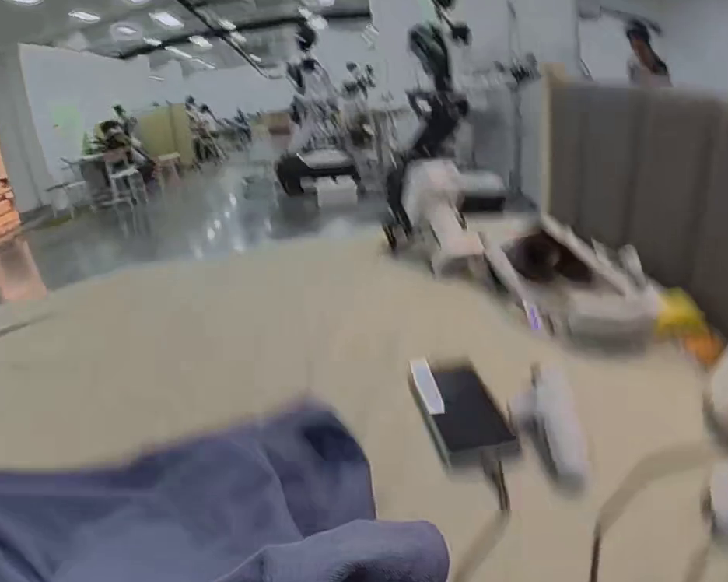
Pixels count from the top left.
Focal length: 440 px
[INFO] nearest to cam (the spot at pixel (325, 444)|the spot at pixel (652, 368)): The spot at pixel (325, 444)
[INFO] the spot at pixel (589, 471) vs the spot at pixel (453, 557) farther: The spot at pixel (589, 471)
[INFO] the spot at pixel (124, 442)-the spot at pixel (202, 25) closer to camera: The spot at pixel (124, 442)
[INFO] the spot at pixel (127, 82) observed depth: 237 in
[INFO] dist the spot at pixel (202, 25) to the spot at pixel (124, 442): 299 in
[INFO] true distance the spot at pixel (589, 471) to the spot at pixel (453, 557): 6 in
